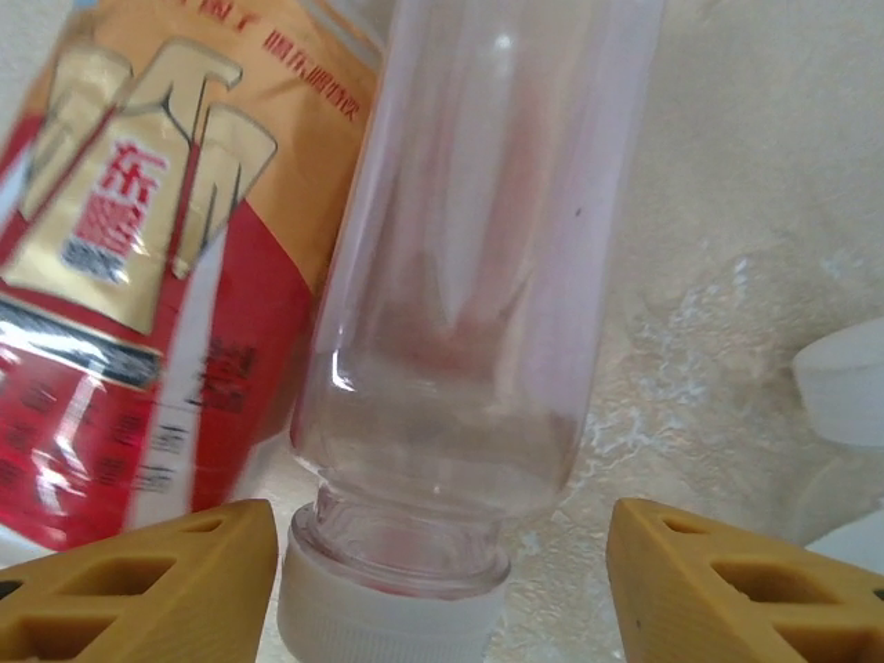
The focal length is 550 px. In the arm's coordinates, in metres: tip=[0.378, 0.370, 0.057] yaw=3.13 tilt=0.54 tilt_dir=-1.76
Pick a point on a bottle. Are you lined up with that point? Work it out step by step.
Bottle: at (437, 427)
Where the gripper would land: (442, 524)
Error right in the picture ≈ -0.002 m
Error up in the picture ≈ 0.018 m
Picture right, in the arm's axes = (cos(yaw), sin(yaw)) = (cos(3.13), sin(3.13)) = (-1.000, 0.012)
Picture up, in the arm's axes = (-sin(yaw), cos(yaw)) = (-0.012, -1.000)
Move = error right × picture right + error up × picture up = -0.002 × (-1.000, 0.012) + 0.018 × (-0.012, -1.000) = (0.002, -0.018) m
Goal = tip + move = (0.378, 0.370) + (0.002, -0.018) = (0.380, 0.352) m
Distance to move = √(0.002² + (-0.018)²) = 0.018 m
Lined up (within 0.02 m)? 0.018 < 0.02, so yes
